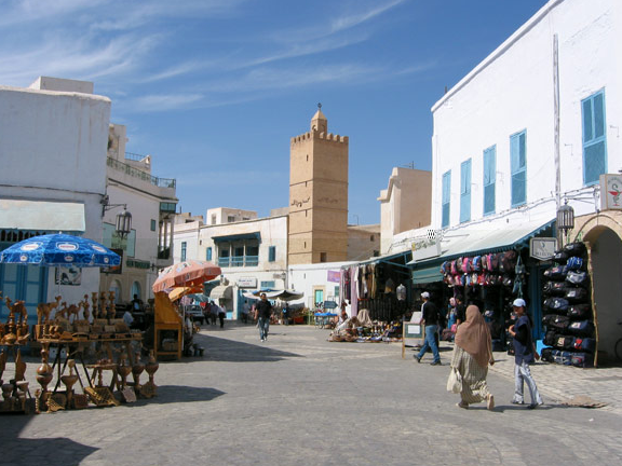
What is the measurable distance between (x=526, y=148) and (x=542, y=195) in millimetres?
1527

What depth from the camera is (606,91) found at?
42.1 ft

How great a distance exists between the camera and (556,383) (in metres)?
11.2

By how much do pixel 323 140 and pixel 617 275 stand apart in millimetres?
39273

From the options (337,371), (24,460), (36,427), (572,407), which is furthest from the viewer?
(337,371)

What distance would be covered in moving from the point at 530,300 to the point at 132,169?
2076cm

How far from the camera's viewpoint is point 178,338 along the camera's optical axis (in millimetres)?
14901

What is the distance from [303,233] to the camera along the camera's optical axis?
49.4 meters

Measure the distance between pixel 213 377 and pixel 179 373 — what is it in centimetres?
82

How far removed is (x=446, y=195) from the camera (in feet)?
70.1

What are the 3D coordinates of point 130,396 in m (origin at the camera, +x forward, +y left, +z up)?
(8.96, 2.46, -2.23)

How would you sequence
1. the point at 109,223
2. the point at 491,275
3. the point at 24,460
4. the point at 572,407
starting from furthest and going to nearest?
the point at 109,223
the point at 491,275
the point at 572,407
the point at 24,460

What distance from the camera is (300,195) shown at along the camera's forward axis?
51.4m

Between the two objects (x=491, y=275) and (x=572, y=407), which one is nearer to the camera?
(x=572, y=407)

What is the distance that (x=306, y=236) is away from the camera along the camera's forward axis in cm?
4913

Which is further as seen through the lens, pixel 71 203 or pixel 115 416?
pixel 71 203

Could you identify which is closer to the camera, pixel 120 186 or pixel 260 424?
pixel 260 424

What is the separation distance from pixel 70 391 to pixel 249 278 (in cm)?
4134

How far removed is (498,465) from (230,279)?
153ft

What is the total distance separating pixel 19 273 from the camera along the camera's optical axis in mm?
14555

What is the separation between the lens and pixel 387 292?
915 inches

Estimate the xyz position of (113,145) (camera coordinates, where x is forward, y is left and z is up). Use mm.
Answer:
(37590, 11265, 5031)

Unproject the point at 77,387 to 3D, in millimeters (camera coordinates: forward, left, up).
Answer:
(10143, 3602, -2387)
